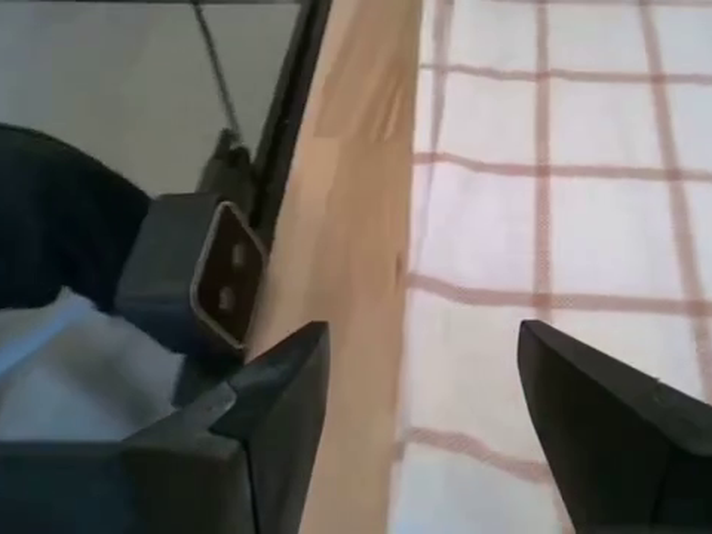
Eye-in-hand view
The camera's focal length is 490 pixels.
Which way, and how far, should the hand shift sideways to be centered on the striped cloth at (x=637, y=193)? [centimeters] 9.7 centimetres to the right
8 centimetres forward along the gripper axis — would that still leave it short of the striped cloth at (x=637, y=193)? Yes
From the wrist camera's point of view, how high or low is the striped cloth at (x=637, y=193) relative to the gripper's aim? [centimeters] 1.4 centimetres up
